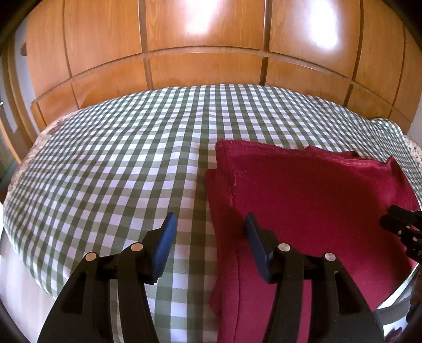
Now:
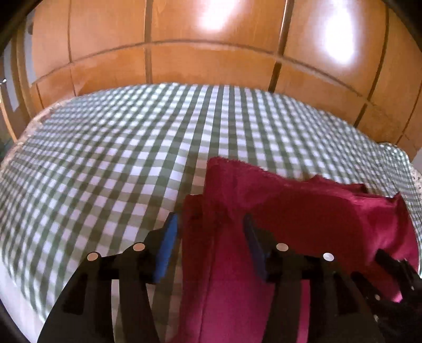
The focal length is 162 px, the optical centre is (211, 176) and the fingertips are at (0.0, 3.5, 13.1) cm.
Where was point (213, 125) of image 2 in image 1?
[216, 117]
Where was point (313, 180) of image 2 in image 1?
[306, 149]
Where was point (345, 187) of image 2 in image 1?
[337, 154]
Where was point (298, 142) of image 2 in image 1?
[291, 122]
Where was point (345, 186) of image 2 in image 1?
[337, 153]
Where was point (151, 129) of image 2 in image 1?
[163, 125]
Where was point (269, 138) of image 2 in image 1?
[265, 122]
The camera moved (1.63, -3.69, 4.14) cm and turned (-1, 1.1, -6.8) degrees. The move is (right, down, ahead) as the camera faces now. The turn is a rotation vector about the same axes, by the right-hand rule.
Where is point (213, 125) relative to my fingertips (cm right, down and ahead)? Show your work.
In image 1: (216, 117)
Lens distortion: too large to triangulate
Depth by eye: about 29.0 cm
Right of the camera: about 0.3 cm
Down from the camera: about -9.3 cm
From the fingertips = (right, down, depth) - fingertips = (0.3, -9.3, 29.0) - (0.0, 3.5, 13.1) = (0.3, -12.8, 15.9) cm
Between the fingers? no
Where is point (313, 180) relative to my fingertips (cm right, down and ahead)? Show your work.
In image 1: (306, 149)
Lens distortion: too large to triangulate
Depth by eye: about 20.4 cm
Right of the camera: about 15.0 cm
Down from the camera: about 0.6 cm
From the fingertips = (right, down, depth) - fingertips = (15.0, 0.6, 20.4) - (0.0, 3.5, 13.1) = (15.0, -2.9, 7.3) cm
Between the fingers? no
